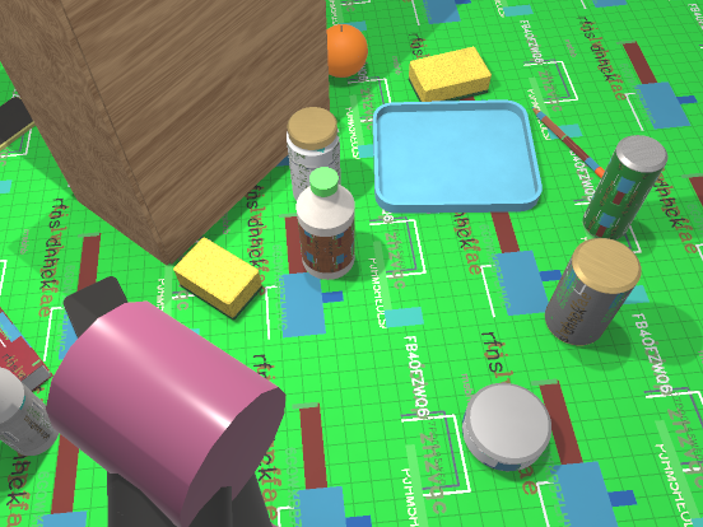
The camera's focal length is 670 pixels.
### Which is the more distant of the pencil located at 569,143 and the spot at 136,91?
the pencil located at 569,143

### Any idea how far the spot at 24,119 is from the pencil located at 569,143? A rough figure will do.
approx. 0.77 m

### Let me know the depth of the sponge located at 218,278. A rough figure will do.
approx. 0.77 m

### Which is nearer to the camera, would you say: the spot at 405,152 or the bottle located at 3,406?
the bottle located at 3,406

### Depth to the spot at 168,166, please. A rough figure will do.
approx. 0.73 m

### The spot at 24,119 — depth? A rough figure will do.
approx. 0.96 m

